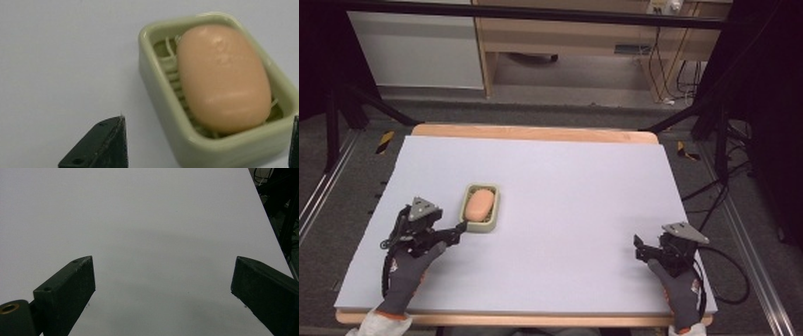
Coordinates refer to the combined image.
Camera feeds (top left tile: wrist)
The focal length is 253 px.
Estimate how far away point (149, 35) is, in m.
0.19
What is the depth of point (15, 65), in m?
0.21
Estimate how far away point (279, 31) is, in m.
0.26
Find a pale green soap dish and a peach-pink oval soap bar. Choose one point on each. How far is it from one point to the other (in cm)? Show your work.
Pale green soap dish: pixel (226, 150), depth: about 14.0 cm
Peach-pink oval soap bar: pixel (223, 78), depth: about 15.6 cm
Difference across the image: about 4.3 cm
Depth difference = 15.6 - 14.0 = 1.6 cm
Distance = sqrt(difference across the image^2 + depth difference^2) = sqrt(4.3^2 + 1.6^2) = 4.6 cm
